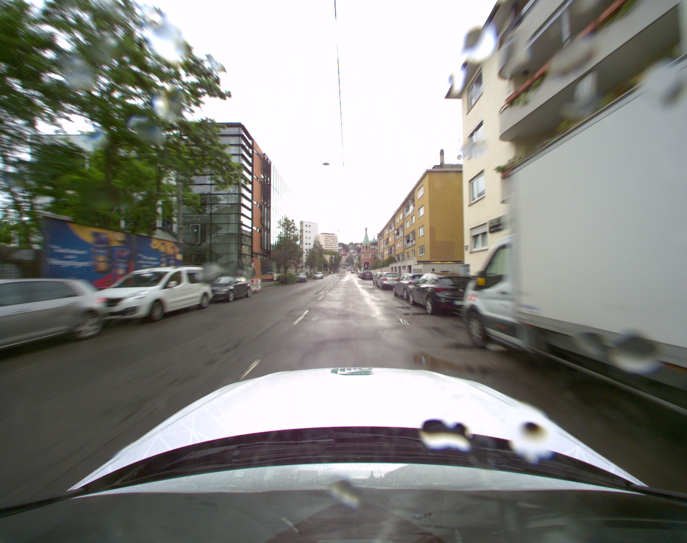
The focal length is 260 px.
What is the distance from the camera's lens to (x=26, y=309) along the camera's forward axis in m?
4.81

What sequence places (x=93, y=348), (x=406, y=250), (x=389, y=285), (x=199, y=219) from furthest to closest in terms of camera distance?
(x=406, y=250), (x=199, y=219), (x=389, y=285), (x=93, y=348)

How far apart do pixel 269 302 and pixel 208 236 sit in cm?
2271

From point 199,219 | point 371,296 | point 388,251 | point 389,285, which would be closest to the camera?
point 371,296

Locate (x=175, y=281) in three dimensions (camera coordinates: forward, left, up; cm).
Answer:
(897, 605, -40)

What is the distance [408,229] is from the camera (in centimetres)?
4598

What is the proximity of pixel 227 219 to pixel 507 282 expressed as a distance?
30.0 metres

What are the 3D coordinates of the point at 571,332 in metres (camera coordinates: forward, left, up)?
(2.87, -2.49, -0.69)

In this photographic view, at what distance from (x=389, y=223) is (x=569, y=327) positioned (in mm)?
65428

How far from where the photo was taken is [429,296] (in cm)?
908

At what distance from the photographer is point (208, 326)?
7194mm

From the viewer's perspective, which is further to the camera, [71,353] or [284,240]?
[284,240]

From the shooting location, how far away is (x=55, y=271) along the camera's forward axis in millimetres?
9296

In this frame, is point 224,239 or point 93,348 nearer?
point 93,348

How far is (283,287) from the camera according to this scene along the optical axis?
22530 millimetres

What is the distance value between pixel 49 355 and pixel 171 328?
7.40 ft

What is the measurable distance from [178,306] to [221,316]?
71.9 inches

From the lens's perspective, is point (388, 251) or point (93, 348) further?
point (388, 251)

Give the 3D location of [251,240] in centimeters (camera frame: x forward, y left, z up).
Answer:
(3040, 1143, 350)

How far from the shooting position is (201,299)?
1063 cm

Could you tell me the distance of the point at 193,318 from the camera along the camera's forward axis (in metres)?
8.37

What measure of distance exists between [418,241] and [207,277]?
106ft

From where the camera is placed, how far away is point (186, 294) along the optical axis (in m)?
9.56
